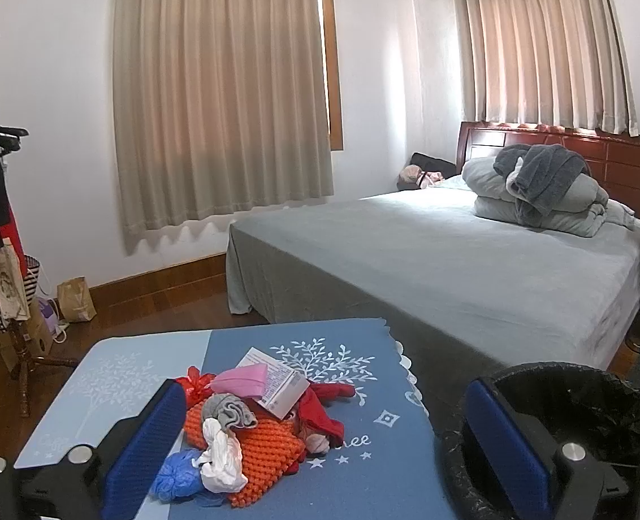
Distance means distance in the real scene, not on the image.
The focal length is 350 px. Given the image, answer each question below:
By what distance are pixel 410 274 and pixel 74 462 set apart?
947 mm

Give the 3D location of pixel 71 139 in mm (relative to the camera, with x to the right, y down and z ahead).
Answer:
(-1474, -744, 1583)

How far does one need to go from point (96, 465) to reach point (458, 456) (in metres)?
0.35

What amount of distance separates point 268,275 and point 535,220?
4.096 feet

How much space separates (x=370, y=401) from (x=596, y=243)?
4.412 feet

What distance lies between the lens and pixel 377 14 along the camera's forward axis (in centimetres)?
252.6

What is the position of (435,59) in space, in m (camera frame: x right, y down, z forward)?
(1.060, -1.886, 2.718)

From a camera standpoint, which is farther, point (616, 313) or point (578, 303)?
point (616, 313)

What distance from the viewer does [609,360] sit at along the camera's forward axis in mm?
864

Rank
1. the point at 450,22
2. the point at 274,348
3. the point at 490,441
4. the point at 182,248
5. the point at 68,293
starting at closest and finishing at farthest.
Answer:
the point at 490,441, the point at 274,348, the point at 68,293, the point at 182,248, the point at 450,22

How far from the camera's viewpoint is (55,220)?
5.409 feet

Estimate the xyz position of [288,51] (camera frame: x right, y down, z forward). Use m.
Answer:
(-0.226, -1.484, 2.140)

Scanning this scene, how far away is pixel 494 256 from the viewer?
3.459 feet

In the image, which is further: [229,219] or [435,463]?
[229,219]

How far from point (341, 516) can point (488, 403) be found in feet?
0.89

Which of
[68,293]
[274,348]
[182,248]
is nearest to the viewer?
[274,348]

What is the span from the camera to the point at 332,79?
2.48m

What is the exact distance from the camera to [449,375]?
708mm

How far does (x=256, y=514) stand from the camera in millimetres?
273

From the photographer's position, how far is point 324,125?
8.007ft

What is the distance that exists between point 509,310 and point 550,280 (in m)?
0.27

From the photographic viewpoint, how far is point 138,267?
2.04 metres

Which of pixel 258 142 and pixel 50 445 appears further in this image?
pixel 258 142
